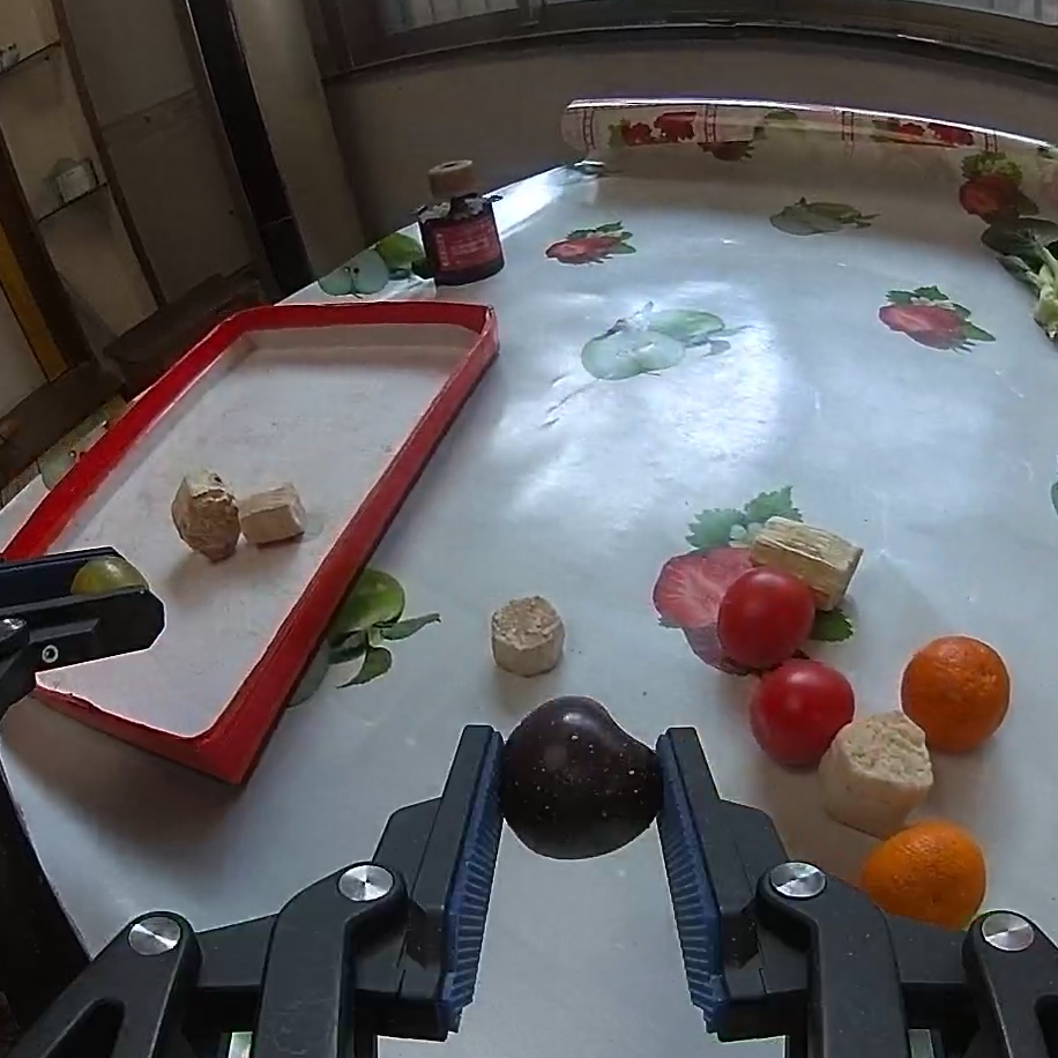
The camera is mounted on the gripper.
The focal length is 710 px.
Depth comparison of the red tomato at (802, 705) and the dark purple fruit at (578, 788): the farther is the red tomato.
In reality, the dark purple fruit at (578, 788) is 27 mm wide.
